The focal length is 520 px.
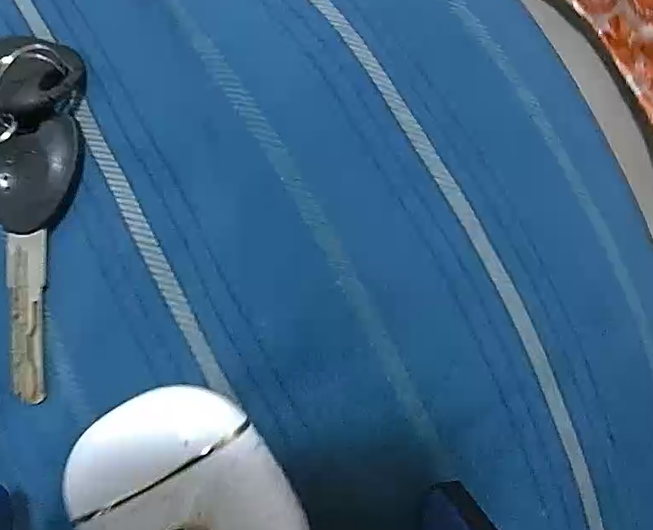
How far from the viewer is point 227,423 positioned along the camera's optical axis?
103 millimetres

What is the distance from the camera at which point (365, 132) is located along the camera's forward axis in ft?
0.401

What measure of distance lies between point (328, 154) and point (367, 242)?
22 millimetres

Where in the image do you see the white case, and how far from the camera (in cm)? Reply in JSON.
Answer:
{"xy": [190, 510], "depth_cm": 9.7}

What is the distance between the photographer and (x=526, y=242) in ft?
0.408

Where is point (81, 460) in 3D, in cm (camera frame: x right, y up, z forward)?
(-5.2, -4.2, 9.8)

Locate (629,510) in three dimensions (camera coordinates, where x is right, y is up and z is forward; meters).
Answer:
(0.093, -0.065, 0.121)

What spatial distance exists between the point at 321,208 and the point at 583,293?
0.072 m

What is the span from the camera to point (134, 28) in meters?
0.119

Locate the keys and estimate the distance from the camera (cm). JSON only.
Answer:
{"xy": [25, 162], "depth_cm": 11.1}

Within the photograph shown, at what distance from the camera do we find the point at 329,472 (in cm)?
11.3

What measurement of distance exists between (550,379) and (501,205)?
1.75 inches

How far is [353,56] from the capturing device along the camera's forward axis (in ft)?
0.407

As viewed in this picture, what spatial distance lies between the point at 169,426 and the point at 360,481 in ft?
0.152

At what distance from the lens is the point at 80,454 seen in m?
0.098

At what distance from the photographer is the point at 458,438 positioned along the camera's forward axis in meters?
0.117
